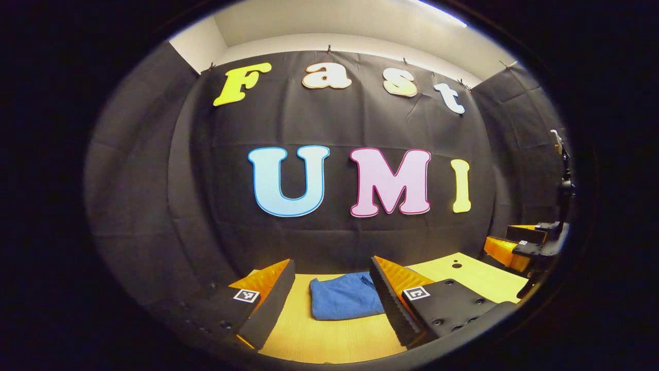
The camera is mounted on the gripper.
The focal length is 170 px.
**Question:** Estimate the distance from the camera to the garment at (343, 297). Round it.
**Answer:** 19 inches

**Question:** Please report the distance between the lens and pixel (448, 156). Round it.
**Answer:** 25 inches

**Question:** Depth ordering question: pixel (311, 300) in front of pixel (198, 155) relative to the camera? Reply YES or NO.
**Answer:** YES

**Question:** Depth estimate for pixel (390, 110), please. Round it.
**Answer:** 25 inches

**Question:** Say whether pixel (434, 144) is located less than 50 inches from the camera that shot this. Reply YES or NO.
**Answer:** YES

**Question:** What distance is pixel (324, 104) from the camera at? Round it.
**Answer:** 25 inches

